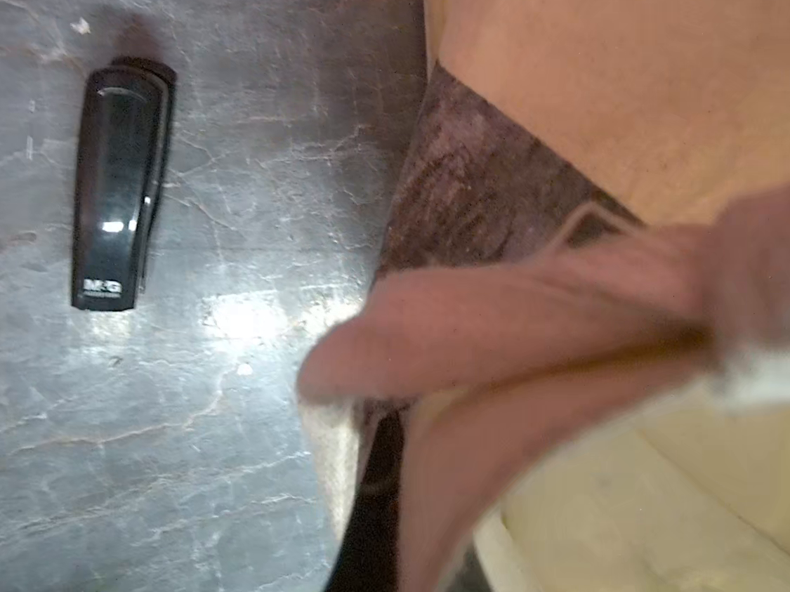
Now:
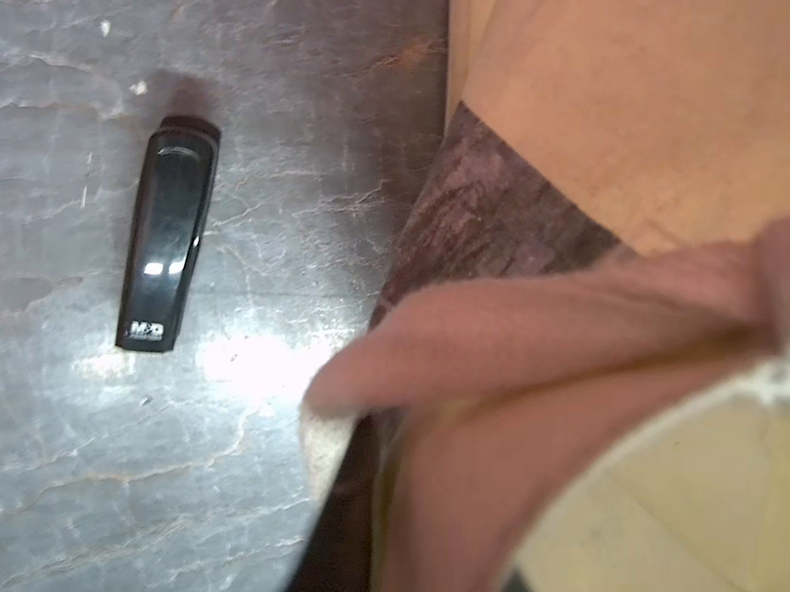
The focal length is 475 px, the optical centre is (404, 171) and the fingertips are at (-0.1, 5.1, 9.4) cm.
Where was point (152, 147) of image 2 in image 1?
[90, 88]
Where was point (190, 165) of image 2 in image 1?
[134, 107]
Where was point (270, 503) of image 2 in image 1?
[254, 462]
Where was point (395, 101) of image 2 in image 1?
[369, 38]
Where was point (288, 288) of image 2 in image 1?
[260, 242]
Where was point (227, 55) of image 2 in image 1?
out of view
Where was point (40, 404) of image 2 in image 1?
[1, 366]
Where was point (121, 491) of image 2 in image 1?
[96, 452]
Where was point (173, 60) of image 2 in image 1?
out of view
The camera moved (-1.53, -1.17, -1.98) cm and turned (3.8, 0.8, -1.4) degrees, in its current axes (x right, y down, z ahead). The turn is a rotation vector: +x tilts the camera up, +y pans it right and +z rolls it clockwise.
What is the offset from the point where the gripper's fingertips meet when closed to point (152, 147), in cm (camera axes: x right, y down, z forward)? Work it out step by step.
Match in image 1: (90, 88)
Lens distortion: small
Without the rotation = (90, 88) rotated by (-3.8, -0.8, 1.4) degrees = (85, 112)
Shift in x = 85 - 152 = -67 px
Pixels from centre = 85 - 404 = -319 px
Depth = (focal length * move right - pixels from centre * move ahead) / shift = (475 * (-1.53) - (-319) * (-1.98)) / (-67) = (-726.75 - 631.62) / (-67) = -1358.37 / (-67) = 20.3 cm
Right of the camera = (x - centre x) * depth / focal length = (152 - 404) * 20.3 / 475 = -10.8 cm
Down from the camera = (y - centre y) * depth / focal length = (147 - 171) * 20.3 / 475 = -1.0 cm
From the fingertips = (right, down, depth) - fingertips = (-10.8, -1.0, 20.3) - (-0.1, 5.1, 9.4) = (-10.7, -6.1, 10.9) cm
Would closing now pinch that exact spot? no
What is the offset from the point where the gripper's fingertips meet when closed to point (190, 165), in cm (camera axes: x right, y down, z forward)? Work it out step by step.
Match in image 1: (134, 107)
Lens distortion: small
Without the rotation = (134, 107) rotated by (-3.8, -0.8, 1.4) degrees = (128, 132)
Shift in x = 128 - 190 = -62 px
Pixels from centre = 128 - 404 = -276 px
Depth = (focal length * move right - pixels from centre * move ahead) / shift = (475 * (-1.53) - (-276) * (-1.98)) / (-62) = (-726.75 - 546.48) / (-62) = -1273.23 / (-62) = 20.5 cm
Right of the camera = (x - centre x) * depth / focal length = (190 - 404) * 20.5 / 475 = -9.2 cm
Down from the camera = (y - centre y) * depth / focal length = (165 - 171) * 20.5 / 475 = -0.3 cm
From the fingertips = (right, down, depth) - fingertips = (-9.2, -0.3, 20.5) - (-0.1, 5.1, 9.4) = (-9.1, -5.4, 11.1) cm
Would closing now pinch that exact spot? no
